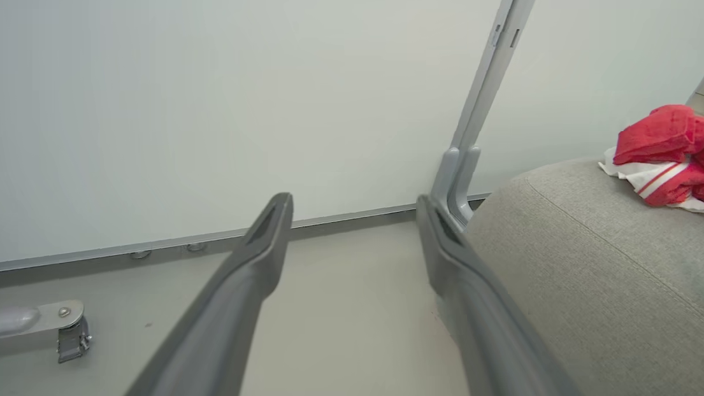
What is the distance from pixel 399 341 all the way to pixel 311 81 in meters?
0.52

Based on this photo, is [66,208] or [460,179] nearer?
[66,208]

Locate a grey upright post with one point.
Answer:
[475, 125]

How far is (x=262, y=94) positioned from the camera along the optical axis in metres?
0.53

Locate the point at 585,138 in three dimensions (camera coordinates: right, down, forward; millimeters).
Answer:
(744, -190, 987)

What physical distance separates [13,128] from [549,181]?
791 millimetres

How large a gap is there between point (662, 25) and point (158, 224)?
4.339 ft

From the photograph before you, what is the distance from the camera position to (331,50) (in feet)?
1.75

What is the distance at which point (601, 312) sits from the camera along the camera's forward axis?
0.36m

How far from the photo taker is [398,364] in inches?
22.38

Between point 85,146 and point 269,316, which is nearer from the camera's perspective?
point 85,146

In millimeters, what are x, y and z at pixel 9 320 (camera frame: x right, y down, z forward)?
(-528, 188, 426)

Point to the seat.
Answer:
(605, 300)

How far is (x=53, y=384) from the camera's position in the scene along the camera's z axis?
1.460ft

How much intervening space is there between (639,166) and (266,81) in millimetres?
570

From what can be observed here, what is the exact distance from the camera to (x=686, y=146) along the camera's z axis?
38.3 cm

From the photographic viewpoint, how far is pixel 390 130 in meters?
0.68

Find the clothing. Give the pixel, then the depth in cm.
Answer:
(683, 153), 39.0 cm

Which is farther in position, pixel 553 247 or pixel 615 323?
pixel 553 247

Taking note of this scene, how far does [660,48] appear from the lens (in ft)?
2.81
